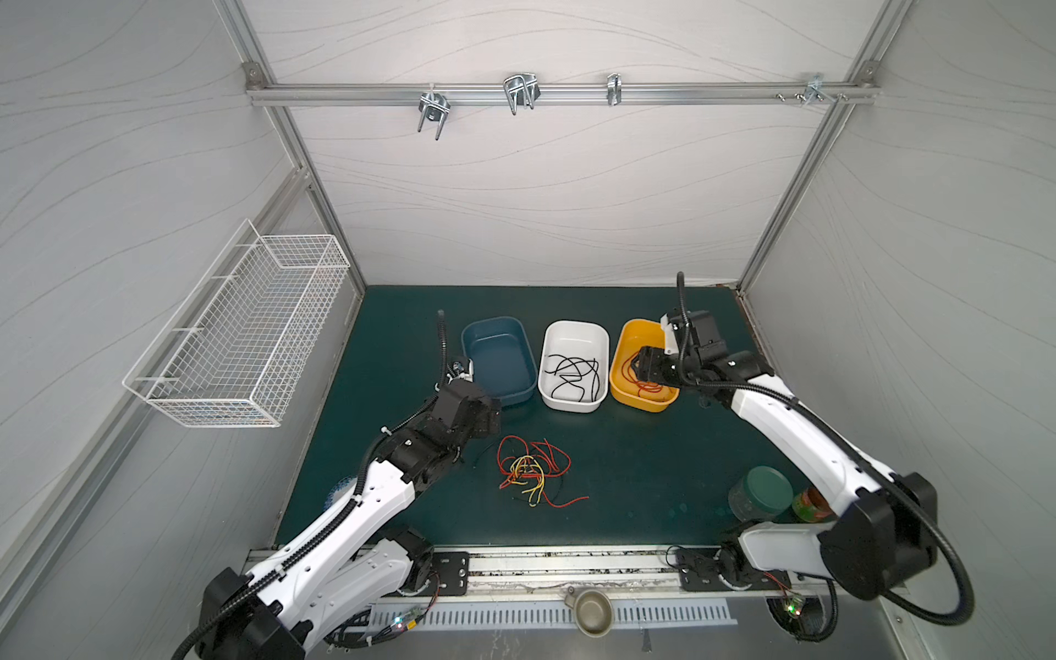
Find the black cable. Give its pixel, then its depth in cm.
(571, 370), 104.2 cm
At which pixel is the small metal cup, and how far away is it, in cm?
(592, 609), 70.6 cm
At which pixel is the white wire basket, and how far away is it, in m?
(238, 348), 0.694 m
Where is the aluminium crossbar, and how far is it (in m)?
(549, 90), 0.804 m
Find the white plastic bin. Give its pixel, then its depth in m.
(573, 361), 1.051 m
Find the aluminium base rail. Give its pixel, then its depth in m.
(705, 570), 0.747 m
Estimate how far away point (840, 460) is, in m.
0.453
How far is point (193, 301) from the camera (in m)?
0.656
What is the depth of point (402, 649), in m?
0.679
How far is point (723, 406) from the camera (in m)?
0.582
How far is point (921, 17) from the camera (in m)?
0.725
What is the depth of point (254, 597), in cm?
39.7
